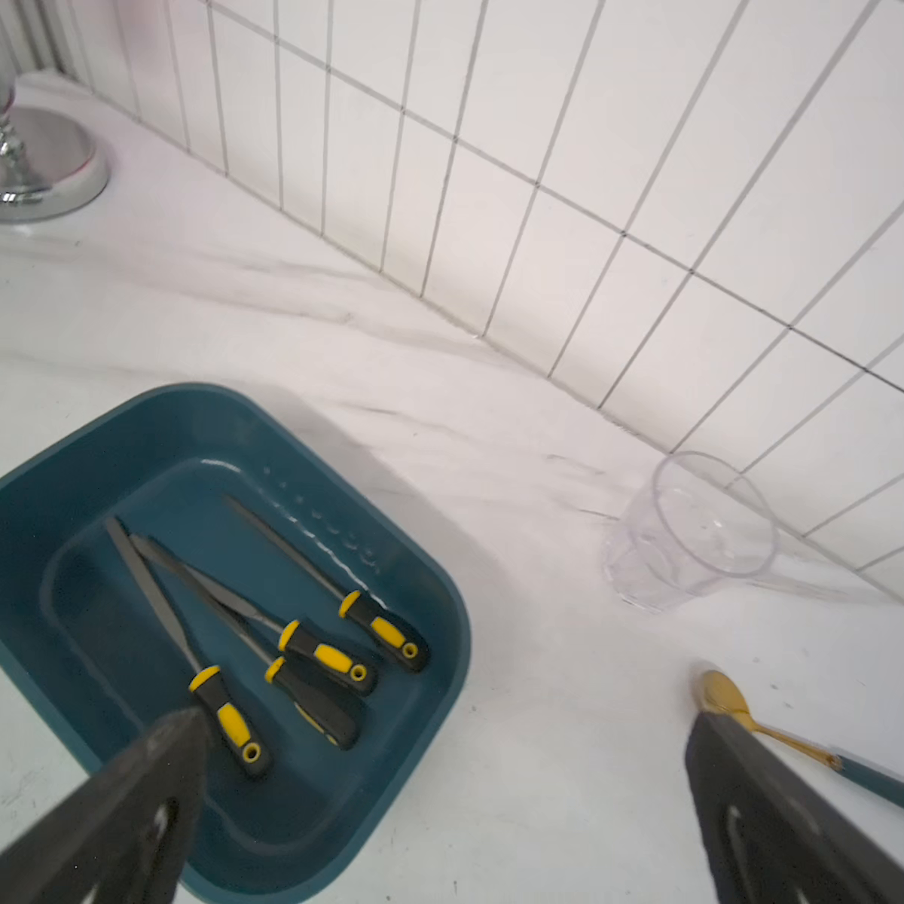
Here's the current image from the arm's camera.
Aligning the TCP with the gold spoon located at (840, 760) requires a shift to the right.
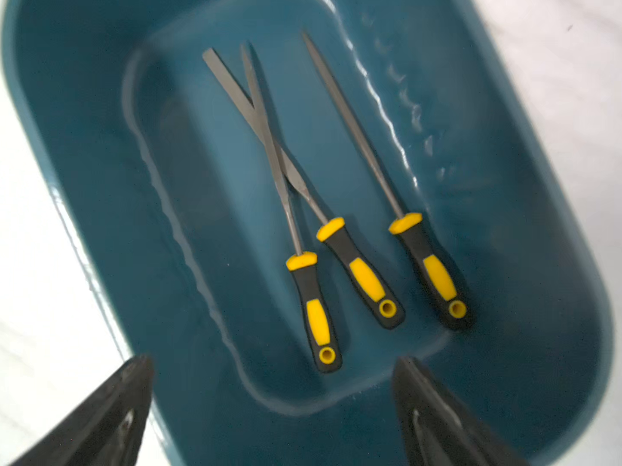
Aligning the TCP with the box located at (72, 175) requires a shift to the left.
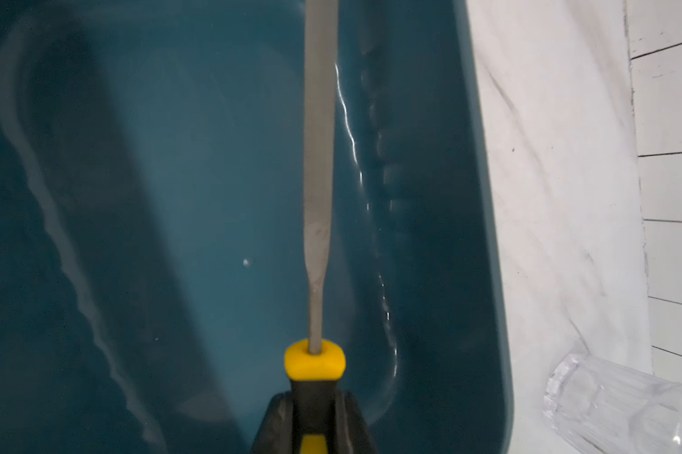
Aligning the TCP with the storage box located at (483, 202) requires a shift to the right.
